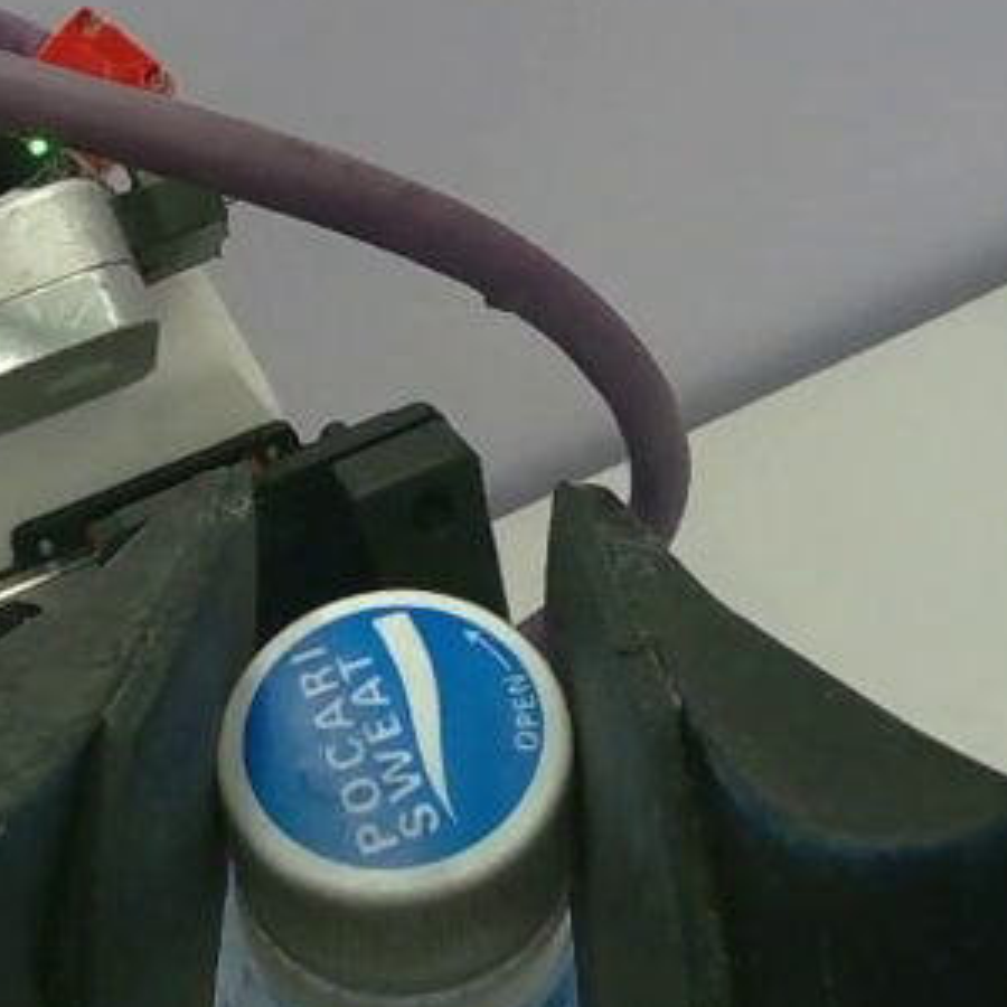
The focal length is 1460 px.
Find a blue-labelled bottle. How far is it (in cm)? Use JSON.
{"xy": [394, 1001], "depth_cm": 10.7}
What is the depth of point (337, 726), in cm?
11.2
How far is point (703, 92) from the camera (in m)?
0.746
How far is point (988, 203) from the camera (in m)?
0.827
